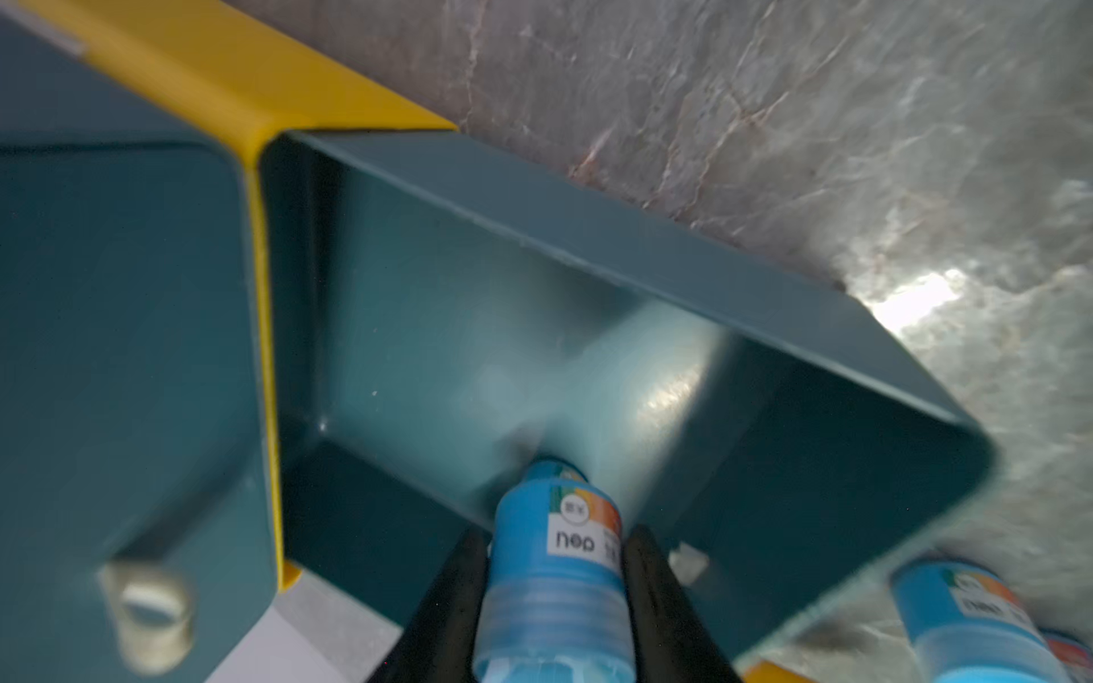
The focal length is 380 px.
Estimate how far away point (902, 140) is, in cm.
9.6
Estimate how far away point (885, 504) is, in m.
0.071
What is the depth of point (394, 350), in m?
0.184
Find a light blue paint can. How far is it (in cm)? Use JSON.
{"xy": [555, 613], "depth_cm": 6.1}
